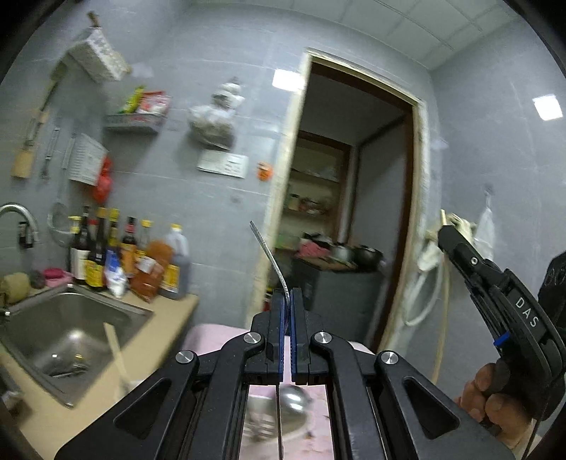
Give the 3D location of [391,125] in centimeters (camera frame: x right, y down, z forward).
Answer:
(88.1, -93.1, 144.4)

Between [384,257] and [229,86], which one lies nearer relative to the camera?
[229,86]

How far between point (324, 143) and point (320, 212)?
73.8cm

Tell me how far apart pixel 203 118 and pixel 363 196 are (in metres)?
1.568

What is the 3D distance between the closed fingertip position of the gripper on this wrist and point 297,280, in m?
1.417

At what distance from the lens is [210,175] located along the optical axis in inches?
29.39

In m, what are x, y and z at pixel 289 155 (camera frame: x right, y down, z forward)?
(0.022, -0.328, 0.818)

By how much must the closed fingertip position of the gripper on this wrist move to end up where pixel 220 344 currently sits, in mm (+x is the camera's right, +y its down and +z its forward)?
(-151, 215, 325)

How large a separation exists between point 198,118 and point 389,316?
1.243 metres

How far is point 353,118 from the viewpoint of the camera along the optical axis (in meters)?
1.867

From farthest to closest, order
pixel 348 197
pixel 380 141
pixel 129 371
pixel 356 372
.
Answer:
pixel 348 197
pixel 380 141
pixel 129 371
pixel 356 372

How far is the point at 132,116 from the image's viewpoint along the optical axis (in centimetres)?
56.4

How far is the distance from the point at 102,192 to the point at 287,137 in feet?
2.509

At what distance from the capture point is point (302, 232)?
219.6 cm

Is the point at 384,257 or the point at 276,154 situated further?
the point at 384,257

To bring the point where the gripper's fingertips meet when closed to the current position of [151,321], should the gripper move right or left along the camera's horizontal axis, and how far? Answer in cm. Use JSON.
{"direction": "left", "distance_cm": 35.4}

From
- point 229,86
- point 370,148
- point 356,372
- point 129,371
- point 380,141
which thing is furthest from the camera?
point 370,148

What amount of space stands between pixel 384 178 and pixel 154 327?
1704 mm

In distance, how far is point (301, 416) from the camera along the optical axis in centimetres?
16.3

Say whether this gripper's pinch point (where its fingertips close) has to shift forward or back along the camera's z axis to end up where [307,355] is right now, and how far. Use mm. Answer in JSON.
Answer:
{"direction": "back", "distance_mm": 58}

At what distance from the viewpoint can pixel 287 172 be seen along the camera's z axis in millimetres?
829

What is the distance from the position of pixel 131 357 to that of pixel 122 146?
0.815 metres

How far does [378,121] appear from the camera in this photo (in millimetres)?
1626

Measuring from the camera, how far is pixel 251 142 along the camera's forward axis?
76.8 centimetres

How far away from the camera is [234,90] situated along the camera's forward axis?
0.682m

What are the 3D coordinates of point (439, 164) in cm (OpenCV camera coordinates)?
(86.8, -41.7, 92.9)

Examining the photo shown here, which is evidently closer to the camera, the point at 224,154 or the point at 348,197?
the point at 224,154
